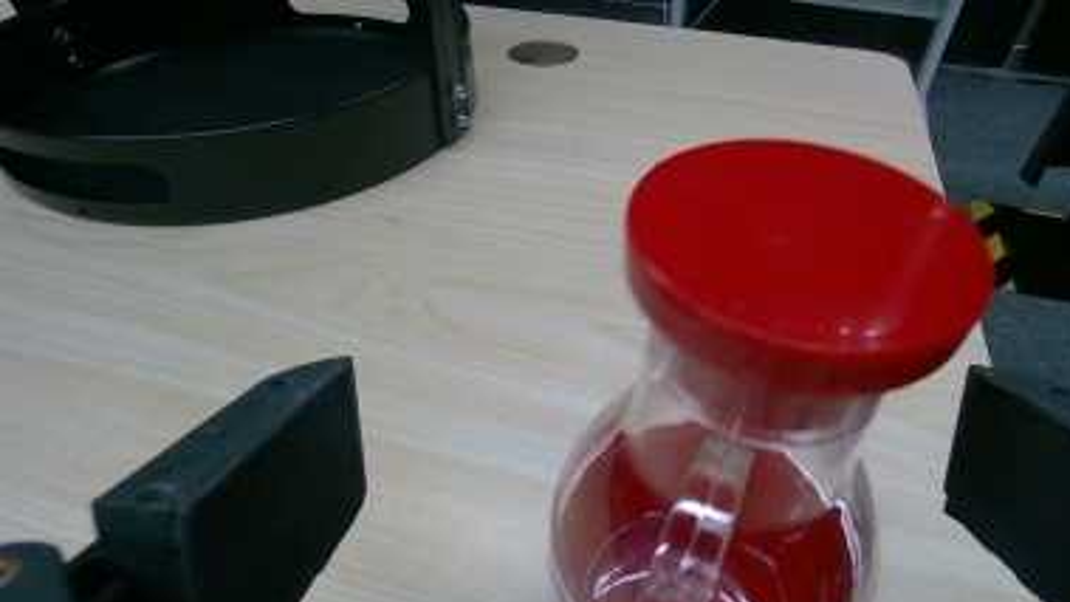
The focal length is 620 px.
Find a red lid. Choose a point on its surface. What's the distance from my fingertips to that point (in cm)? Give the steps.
Where the fingertips would meet: pixel (646, 374), depth ~ 11.2 cm
Red lid: pixel (811, 272), depth ~ 6.7 cm
Ahead = object depth - fingertip depth = 6.7 - 11.2 = -4.5 cm
Right of the fingertips ~ 1.5 cm
Down from the fingertips ~ -1.4 cm
Straight-line distance = sqrt(ahead**2 + right**2 + down**2) = sqrt((-4.5)**2 + 1.5**2 + (-1.4)**2) = 4.9 cm
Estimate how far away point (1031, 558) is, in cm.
7.6
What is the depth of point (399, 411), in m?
0.20
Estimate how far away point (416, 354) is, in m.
0.22
